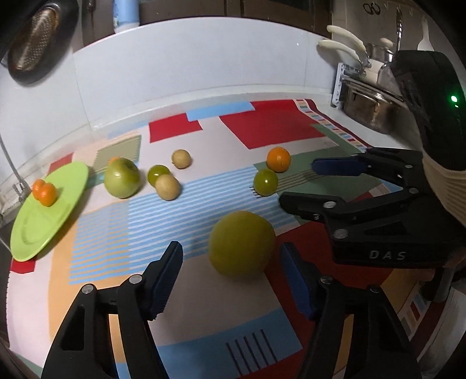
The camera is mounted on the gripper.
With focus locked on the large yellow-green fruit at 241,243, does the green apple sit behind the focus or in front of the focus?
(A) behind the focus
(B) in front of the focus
A
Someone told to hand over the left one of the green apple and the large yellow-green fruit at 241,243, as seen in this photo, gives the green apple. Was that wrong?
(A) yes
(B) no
B
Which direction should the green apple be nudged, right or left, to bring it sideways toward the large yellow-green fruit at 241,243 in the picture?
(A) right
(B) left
A
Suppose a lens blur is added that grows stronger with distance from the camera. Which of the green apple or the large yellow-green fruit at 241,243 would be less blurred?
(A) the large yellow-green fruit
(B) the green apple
A
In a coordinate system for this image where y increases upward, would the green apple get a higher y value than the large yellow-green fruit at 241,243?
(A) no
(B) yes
B
